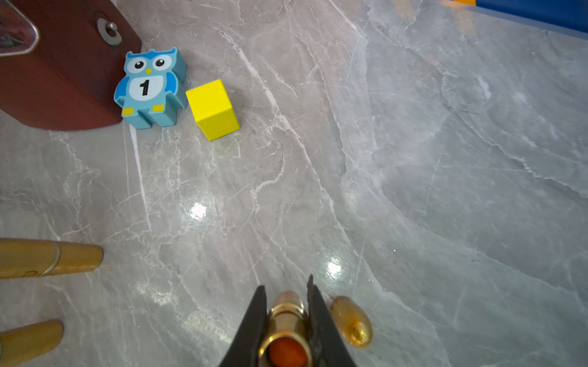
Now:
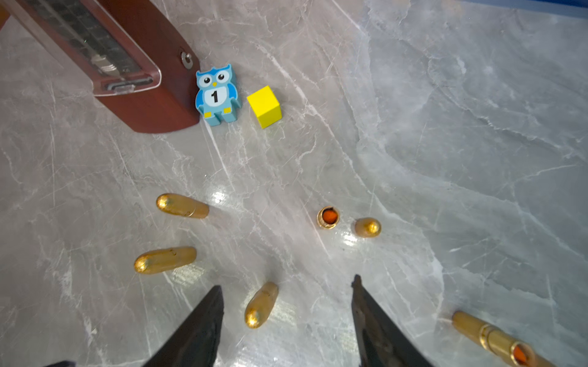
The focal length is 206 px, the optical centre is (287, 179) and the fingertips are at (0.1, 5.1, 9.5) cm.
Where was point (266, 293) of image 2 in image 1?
out of view
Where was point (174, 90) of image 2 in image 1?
[67, 66]
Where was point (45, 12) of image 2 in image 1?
out of view
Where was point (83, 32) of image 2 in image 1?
out of view
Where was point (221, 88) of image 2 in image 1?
[156, 77]
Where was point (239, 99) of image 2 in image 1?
[182, 95]
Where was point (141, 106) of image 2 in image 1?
[7, 81]
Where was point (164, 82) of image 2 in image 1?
[49, 49]
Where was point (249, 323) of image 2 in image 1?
out of view
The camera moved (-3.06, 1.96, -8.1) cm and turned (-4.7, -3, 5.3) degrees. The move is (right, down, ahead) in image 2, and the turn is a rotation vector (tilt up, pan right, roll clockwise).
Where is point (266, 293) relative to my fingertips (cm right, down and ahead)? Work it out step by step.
In image 1: out of view, so can't triangulate
Depth ~ 18.6 cm
Right of the camera ~ -1.9 cm
Down from the camera ~ 9.6 cm
Offset = (right, down, depth) - fingertips = (-1.9, 9.6, 18.6) - (0.1, 5.1, 9.5) = (-2.0, 4.5, 9.1) cm
Between the fingers? no
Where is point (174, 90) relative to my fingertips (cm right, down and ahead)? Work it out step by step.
In image 1: (67, 66)
Lens distortion: small
Without the rotation = (67, 66) rotated by (4.7, 3, -5.3) degrees = (70, 71)
Disparity in x = 70 - 174 = -104 px
Pixels from centre = 70 - 287 = -217 px
Depth = (focal length * move right - pixels from centre * move ahead) / disparity = (206 * (-3.06) - (-217) * (-8.1)) / (-104) = (-630.36 - 1757.7) / (-104) = -2388.06 / (-104) = 23.0 cm
Right of the camera ~ -12.7 cm
Down from the camera ~ -9.2 cm
Offset = (right, down, depth) - fingertips = (-12.7, -9.2, 23.0) - (0.1, 5.1, 9.5) = (-12.8, -14.3, 13.5) cm
Between the fingers? no
